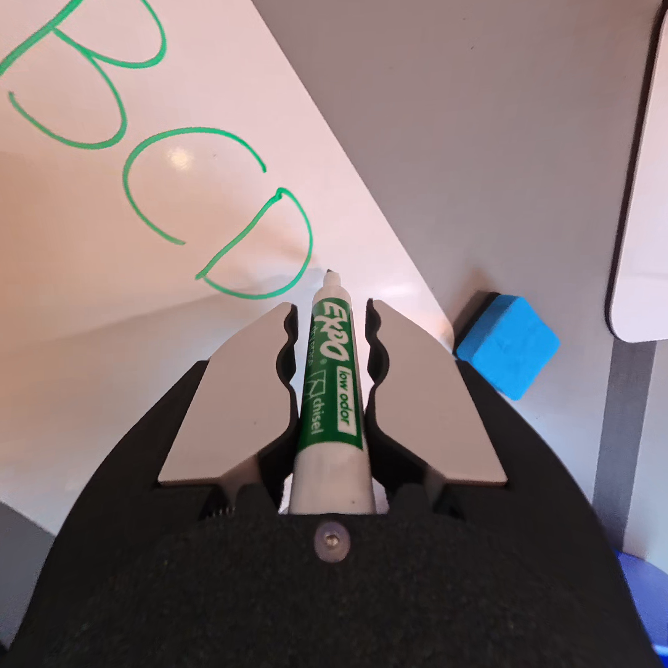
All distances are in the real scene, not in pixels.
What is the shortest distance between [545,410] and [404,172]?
0.654 feet

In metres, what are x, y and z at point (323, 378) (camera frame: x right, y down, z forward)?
(-0.003, 0.012, 0.085)

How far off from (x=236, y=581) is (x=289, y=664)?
0.040ft

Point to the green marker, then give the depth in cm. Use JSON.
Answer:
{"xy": [331, 387], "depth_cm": 8.2}

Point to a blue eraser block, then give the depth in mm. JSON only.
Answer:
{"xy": [507, 346], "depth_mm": 182}

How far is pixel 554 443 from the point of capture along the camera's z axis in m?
0.242

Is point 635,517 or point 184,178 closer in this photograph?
point 184,178

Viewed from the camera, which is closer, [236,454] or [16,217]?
[236,454]

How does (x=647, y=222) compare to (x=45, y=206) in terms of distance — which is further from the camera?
(x=647, y=222)

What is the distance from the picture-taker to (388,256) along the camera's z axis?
17.1 centimetres

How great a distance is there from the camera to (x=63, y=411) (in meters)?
0.144

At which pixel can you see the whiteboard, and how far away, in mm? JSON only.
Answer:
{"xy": [65, 336], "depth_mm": 138}

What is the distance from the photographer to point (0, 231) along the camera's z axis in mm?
123

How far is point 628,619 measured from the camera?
4.6 centimetres

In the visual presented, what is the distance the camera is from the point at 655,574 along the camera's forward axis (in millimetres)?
270

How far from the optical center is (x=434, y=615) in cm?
4.3

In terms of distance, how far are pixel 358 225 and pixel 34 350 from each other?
16.2 cm

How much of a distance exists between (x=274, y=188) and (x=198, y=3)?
76 mm

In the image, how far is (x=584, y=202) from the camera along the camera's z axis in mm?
199

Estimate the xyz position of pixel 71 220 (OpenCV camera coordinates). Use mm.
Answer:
(-112, -49, 129)
